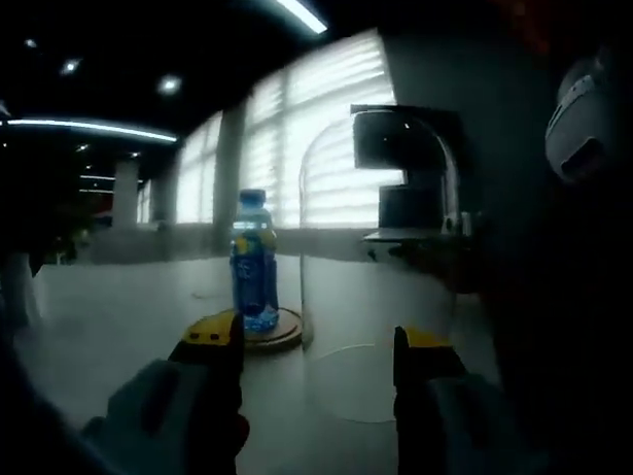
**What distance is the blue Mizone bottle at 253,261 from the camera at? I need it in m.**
0.29

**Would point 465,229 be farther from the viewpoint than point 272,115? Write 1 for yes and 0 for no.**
0

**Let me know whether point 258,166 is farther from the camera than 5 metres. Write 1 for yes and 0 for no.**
0

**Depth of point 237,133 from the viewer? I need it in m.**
2.46

